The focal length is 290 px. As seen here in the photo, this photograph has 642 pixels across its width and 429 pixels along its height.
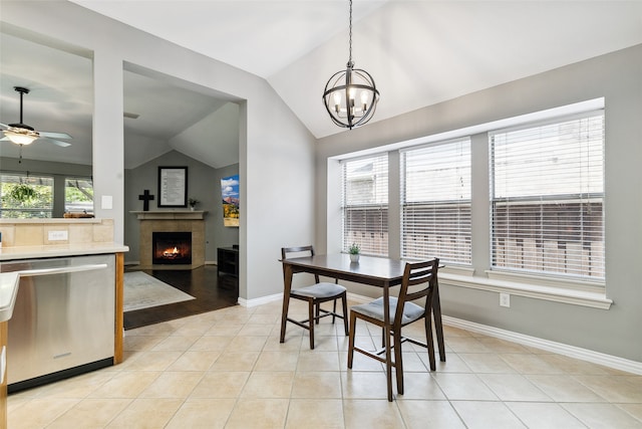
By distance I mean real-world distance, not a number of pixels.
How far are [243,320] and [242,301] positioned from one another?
23.1 inches

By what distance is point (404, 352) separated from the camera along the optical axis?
8.34 feet

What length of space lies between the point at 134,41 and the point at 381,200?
3331 millimetres

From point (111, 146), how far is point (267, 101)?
2.00 meters

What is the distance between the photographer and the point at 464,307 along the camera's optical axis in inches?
121

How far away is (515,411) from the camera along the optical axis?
175 cm

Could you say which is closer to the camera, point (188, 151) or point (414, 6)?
point (414, 6)

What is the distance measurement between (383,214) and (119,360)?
128 inches

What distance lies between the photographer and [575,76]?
240cm

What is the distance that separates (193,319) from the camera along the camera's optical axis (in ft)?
10.9

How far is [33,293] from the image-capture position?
74.8 inches

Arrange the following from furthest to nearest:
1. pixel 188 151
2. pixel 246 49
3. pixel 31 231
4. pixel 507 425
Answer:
pixel 188 151 > pixel 246 49 > pixel 31 231 > pixel 507 425

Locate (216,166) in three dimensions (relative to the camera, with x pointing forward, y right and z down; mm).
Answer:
(7562, -2706, -1243)

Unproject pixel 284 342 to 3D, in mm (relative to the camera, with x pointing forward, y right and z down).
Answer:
(2725, -341, 1185)

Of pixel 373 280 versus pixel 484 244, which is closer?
pixel 373 280

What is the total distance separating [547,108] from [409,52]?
133 cm

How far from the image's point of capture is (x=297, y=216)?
4398mm

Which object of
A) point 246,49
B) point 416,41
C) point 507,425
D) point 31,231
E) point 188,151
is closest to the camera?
point 507,425

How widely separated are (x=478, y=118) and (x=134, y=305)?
4.65 metres

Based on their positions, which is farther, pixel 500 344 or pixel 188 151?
pixel 188 151

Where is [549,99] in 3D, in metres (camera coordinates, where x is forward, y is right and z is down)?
(2.52, 1.96, -0.98)

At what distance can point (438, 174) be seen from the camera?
3508 millimetres

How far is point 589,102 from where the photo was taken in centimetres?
238
